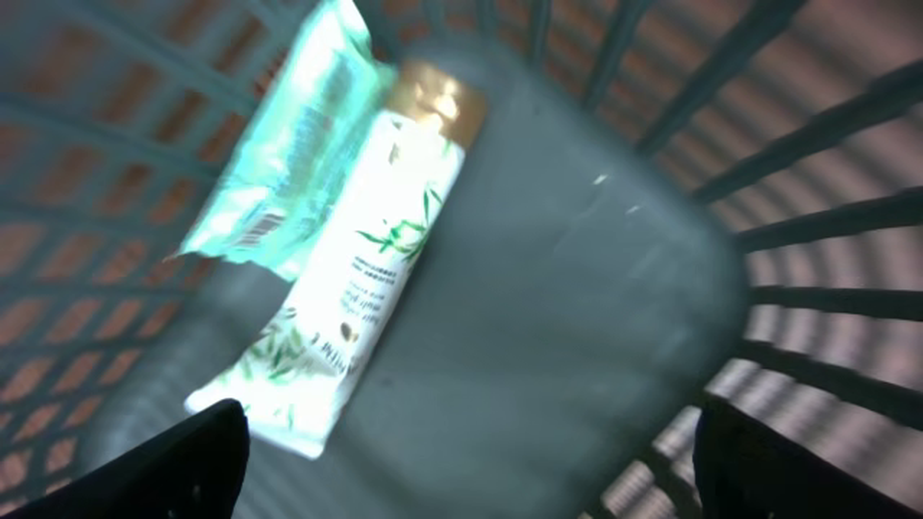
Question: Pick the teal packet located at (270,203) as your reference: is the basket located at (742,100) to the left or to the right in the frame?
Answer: Right.

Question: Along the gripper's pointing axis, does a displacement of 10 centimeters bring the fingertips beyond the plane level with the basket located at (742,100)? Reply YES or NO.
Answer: YES.

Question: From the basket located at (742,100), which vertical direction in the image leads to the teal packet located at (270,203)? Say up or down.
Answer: Down.

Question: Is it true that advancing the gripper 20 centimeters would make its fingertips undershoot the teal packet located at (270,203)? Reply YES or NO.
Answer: NO.

